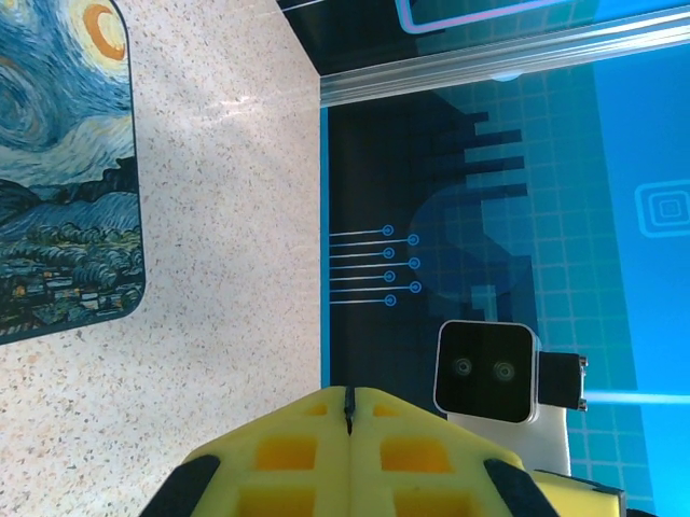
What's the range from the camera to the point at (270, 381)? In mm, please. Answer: 438 mm.
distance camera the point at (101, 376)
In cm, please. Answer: 23.7 cm.
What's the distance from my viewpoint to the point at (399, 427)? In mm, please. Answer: 72 mm.
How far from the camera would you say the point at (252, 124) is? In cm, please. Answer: 44.2 cm.
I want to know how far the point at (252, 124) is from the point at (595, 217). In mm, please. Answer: 480 mm.
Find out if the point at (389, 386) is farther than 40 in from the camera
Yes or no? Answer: No.
